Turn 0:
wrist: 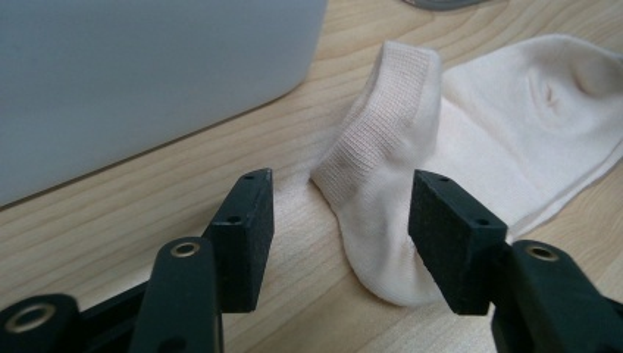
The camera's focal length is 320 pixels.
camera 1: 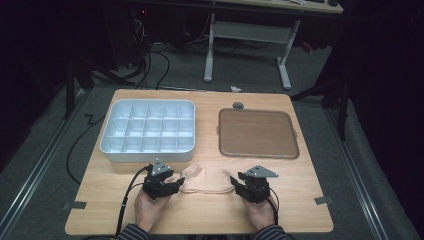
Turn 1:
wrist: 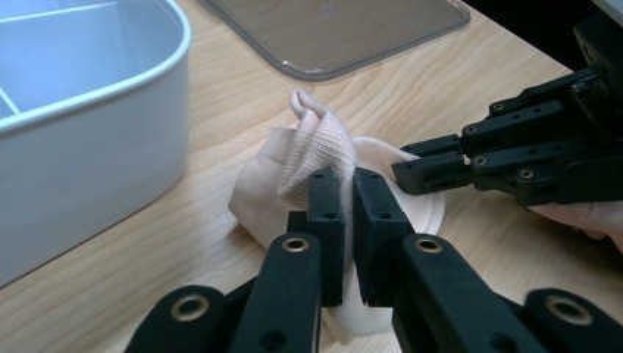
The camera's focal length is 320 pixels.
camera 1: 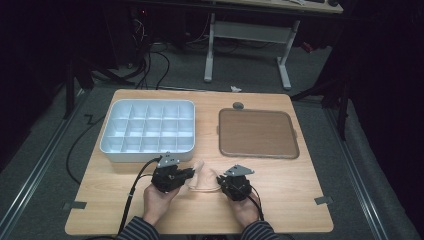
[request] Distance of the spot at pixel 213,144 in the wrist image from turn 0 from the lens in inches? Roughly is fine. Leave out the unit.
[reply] 5
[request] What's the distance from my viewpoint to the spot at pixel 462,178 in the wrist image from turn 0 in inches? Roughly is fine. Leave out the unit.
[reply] 5
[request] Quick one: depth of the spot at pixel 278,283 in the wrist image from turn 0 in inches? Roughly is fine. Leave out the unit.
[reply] 4
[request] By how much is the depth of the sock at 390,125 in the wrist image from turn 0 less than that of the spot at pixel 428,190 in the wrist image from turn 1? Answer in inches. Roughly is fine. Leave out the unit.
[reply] 3
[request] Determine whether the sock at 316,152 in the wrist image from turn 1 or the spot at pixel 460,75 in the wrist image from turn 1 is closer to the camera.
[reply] sock at 316,152 in the wrist image from turn 1
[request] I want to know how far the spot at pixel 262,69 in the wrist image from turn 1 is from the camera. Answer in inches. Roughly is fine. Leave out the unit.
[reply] 9
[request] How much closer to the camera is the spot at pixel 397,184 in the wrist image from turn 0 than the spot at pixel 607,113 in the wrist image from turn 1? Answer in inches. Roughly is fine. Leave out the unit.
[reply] 1
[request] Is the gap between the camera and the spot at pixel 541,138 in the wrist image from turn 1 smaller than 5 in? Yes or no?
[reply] no
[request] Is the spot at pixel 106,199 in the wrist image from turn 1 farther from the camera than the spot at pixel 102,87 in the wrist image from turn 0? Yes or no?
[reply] yes
